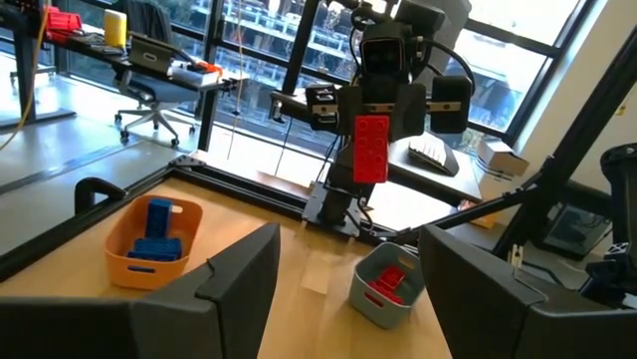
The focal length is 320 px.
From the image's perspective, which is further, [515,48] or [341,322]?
[515,48]

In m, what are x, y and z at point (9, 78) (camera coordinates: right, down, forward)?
(-3.024, -1.009, 3.093)

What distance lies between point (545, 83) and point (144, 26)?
369.7 cm

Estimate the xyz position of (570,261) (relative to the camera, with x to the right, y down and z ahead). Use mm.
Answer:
(2311, 733, 2952)

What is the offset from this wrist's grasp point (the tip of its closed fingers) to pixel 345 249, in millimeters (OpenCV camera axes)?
(40, 118, 551)

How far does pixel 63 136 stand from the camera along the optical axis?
2.538m

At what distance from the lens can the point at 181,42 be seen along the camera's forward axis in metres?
3.402

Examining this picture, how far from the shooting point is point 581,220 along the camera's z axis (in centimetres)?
290.4

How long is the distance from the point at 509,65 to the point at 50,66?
15.644 feet

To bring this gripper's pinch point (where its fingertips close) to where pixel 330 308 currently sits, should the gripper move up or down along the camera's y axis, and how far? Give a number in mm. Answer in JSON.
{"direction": "down", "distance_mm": 177}

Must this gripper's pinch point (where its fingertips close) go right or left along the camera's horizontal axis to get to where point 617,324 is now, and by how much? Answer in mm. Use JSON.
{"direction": "right", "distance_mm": 29}

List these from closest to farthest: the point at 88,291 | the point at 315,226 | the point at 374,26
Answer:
1. the point at 374,26
2. the point at 88,291
3. the point at 315,226

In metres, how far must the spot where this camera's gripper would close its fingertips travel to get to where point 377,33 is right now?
0.317

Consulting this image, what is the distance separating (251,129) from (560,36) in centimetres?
310.3

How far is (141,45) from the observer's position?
1.839m

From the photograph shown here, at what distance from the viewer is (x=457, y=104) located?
14.03 inches

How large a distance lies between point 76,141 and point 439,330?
2.998 metres

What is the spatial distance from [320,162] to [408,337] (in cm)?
283.1

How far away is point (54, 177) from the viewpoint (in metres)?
2.041

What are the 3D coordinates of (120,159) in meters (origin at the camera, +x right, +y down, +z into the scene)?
(-1.558, -0.183, 2.479)

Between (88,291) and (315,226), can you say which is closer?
(88,291)

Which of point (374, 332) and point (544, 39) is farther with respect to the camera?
point (544, 39)

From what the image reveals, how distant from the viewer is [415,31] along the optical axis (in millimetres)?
398

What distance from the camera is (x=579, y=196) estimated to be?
2.807 meters

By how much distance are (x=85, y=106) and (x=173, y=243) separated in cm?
350.2

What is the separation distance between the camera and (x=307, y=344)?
430 mm

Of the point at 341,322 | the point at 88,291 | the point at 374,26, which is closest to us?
the point at 374,26
